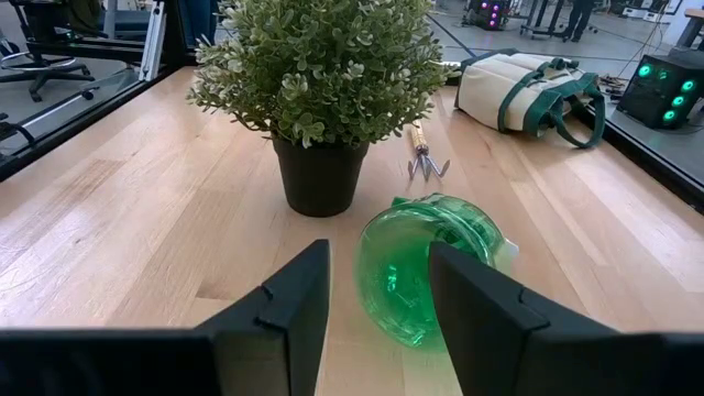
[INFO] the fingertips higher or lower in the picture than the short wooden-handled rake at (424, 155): lower
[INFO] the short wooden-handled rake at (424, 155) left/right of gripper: right
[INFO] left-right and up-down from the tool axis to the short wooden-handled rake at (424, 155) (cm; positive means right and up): [7.9, -5.0]
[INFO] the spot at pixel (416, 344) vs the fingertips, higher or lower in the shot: lower
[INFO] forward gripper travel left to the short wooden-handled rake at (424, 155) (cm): 33.0
